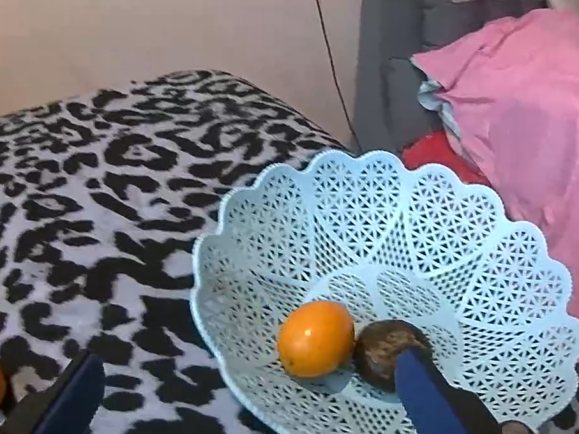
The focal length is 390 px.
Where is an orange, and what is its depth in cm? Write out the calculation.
Pixel: (315, 338)
Edges: (278, 339), (354, 339)
Size in the image = 354 − 278 = 76 px
Real size ≈ 3.8 cm
Depth = focal length × real size / size in the image = 390 × 3.8 / 76 = 19.5 cm
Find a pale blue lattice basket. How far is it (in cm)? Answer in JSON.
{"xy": [425, 249], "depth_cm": 25.5}
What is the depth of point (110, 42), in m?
1.002
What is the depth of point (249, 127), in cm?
40.0
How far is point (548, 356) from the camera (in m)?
0.159
